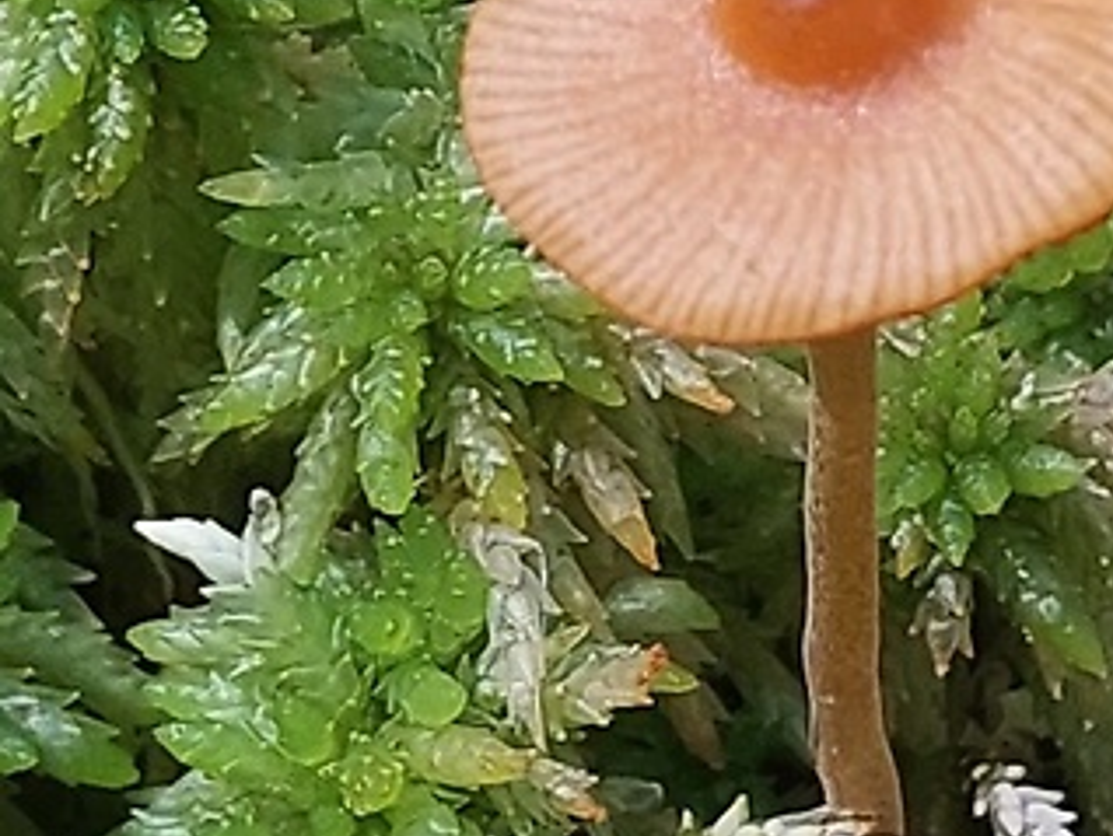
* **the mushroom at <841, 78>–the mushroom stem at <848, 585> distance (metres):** 0.023
